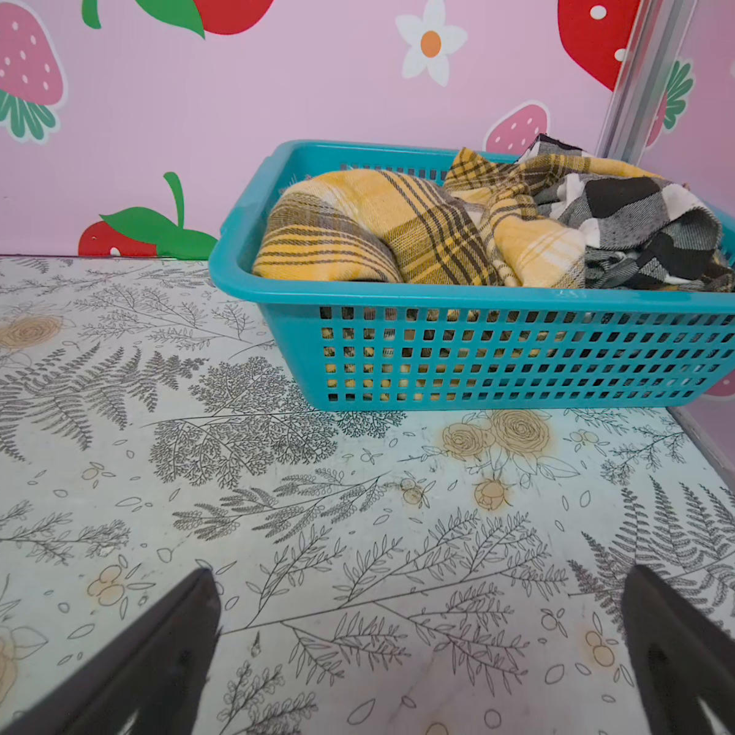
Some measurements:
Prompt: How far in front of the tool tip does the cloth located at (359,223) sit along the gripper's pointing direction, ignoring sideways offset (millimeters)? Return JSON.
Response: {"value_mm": 197}

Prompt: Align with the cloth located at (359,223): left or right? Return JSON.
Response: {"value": "left"}

